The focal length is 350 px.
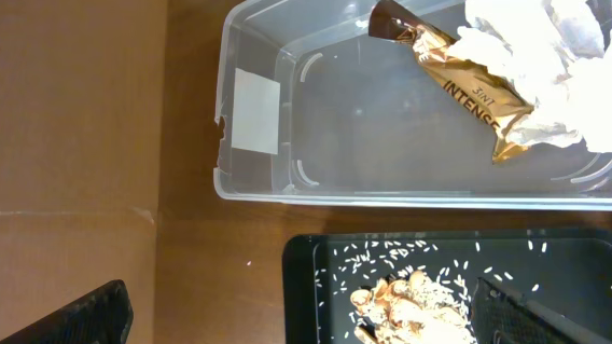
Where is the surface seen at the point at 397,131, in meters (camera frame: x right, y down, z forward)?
(0.084, -0.038, 0.325)

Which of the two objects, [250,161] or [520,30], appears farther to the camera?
[250,161]

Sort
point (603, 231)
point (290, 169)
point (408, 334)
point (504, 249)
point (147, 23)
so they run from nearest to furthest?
1. point (603, 231)
2. point (504, 249)
3. point (408, 334)
4. point (290, 169)
5. point (147, 23)

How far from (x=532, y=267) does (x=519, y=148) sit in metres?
0.089

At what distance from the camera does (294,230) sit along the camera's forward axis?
0.400 m

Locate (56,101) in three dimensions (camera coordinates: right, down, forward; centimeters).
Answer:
(-35.2, -9.9, 48.6)

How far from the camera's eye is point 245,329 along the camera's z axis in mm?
434

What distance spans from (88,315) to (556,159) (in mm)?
286

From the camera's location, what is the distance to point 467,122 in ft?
0.942

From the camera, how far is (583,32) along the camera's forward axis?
228 mm

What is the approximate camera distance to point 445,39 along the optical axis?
0.915ft

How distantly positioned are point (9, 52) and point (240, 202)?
0.360 m

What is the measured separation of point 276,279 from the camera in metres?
0.409

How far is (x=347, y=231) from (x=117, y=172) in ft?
1.275

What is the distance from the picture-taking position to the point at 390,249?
0.322 metres

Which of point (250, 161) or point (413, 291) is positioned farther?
point (250, 161)

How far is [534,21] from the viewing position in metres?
0.232

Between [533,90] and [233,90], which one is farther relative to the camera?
[233,90]

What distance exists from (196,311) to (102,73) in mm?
388

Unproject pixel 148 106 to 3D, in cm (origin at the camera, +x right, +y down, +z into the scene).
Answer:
(-26.7, -11.1, 58.9)

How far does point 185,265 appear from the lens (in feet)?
1.717

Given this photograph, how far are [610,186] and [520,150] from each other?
5.8 cm

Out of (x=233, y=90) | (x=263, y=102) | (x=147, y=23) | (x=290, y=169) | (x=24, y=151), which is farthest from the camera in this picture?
(x=147, y=23)
